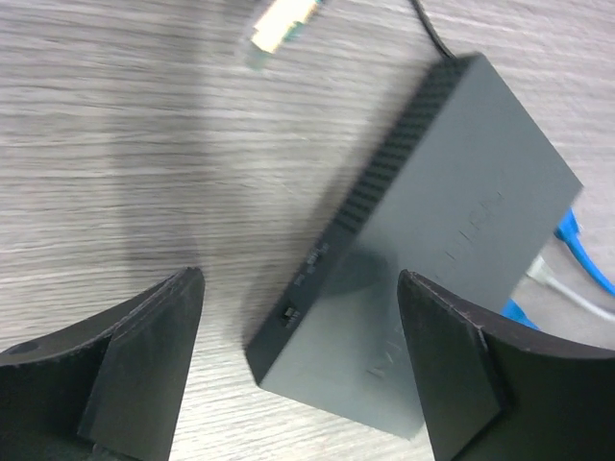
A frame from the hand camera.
The surface at (246,50) or the surface at (383,309): which one is nearer the camera? -> the surface at (246,50)
The surface at (381,122) or the surface at (96,107): which one is nearer the camera? -> the surface at (96,107)
The surface at (224,193) or the surface at (196,439): which one is nearer the camera? -> the surface at (224,193)
What depth does the camera see the surface at (111,17) at? -> 4.7 in
How far apart, point to point, are the surface at (196,439) and the surface at (383,309)? -> 4.2 in
